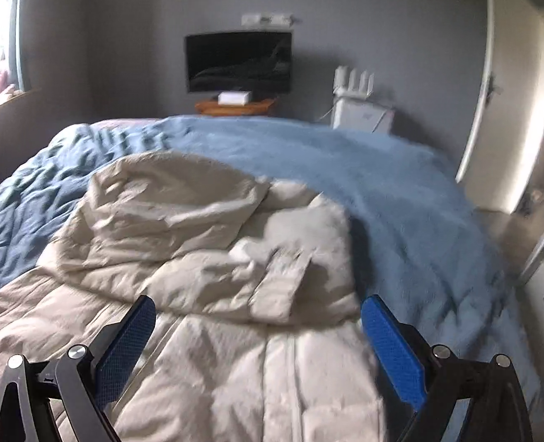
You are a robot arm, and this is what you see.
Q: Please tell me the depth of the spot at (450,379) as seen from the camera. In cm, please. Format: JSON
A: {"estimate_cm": 5.0}
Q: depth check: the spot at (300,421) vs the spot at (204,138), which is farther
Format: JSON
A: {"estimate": "spot at (204,138)"}
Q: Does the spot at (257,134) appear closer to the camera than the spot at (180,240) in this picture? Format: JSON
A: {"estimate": false}
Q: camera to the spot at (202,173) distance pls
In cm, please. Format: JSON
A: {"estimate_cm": 42.5}
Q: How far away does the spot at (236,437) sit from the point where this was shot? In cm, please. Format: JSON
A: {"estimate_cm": 15.0}
